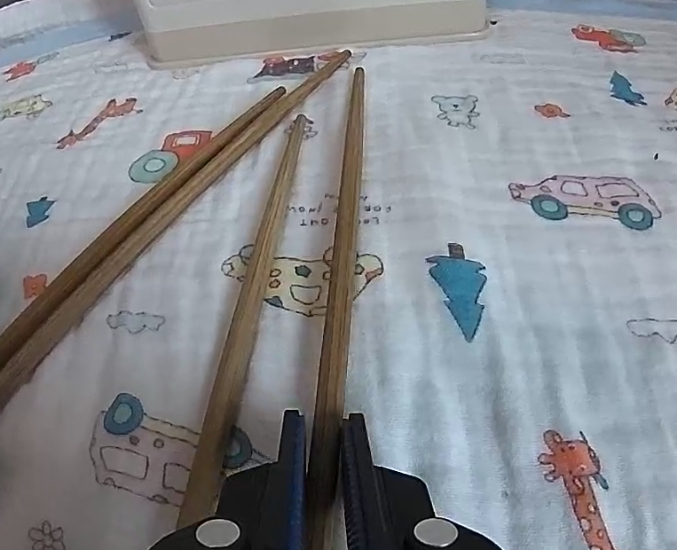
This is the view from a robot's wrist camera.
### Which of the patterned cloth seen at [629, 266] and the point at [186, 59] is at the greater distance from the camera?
the point at [186, 59]

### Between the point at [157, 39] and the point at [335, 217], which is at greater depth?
the point at [157, 39]

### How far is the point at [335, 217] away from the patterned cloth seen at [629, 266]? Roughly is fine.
about 4 in

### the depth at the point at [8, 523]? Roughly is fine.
about 5 in

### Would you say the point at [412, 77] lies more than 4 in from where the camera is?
yes

